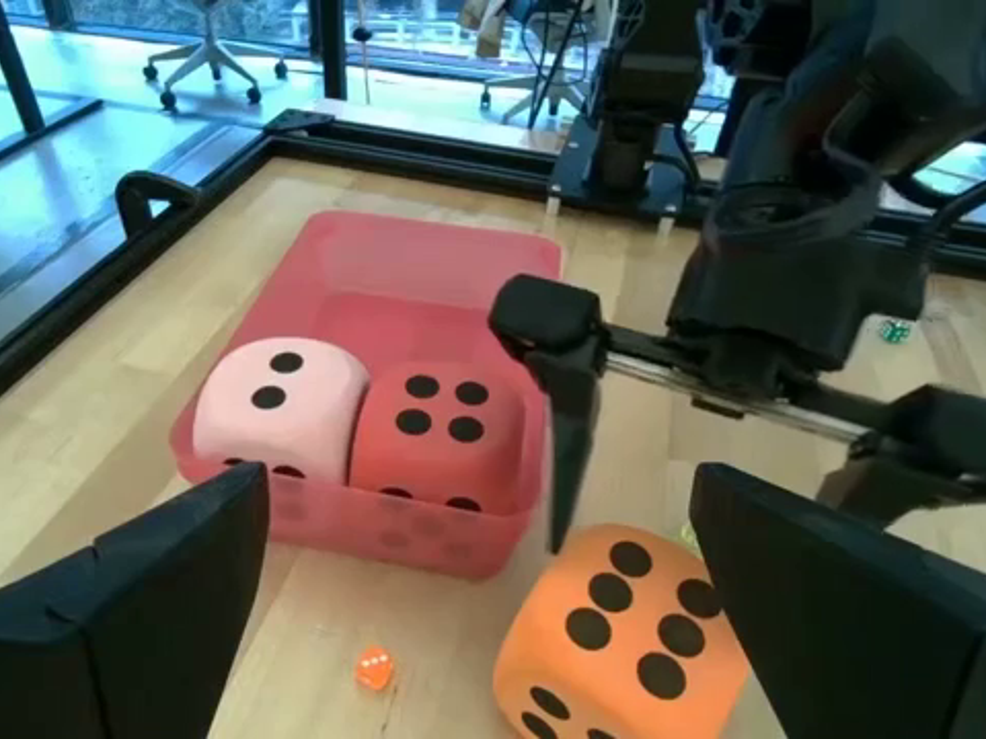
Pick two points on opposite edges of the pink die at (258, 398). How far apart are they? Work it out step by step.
True size ~ 7.7 cm
Edge pixels: (205, 387), (354, 418)
Apparent size = sqrt((354 - 205)**2 + (418 - 387)**2) = 152 px
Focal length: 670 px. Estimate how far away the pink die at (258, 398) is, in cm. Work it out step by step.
Distance from the camera = focal length * true size / apparent size = 670 * 7.7 / 152 = 33.9 cm
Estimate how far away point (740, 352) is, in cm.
23.6
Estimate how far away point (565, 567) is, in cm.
26.4
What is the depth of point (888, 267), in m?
0.215
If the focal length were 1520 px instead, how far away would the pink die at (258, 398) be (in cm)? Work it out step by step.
Distance from the camera = focal length * true size / apparent size = 1520 * 7.7 / 152 = 77.0 cm
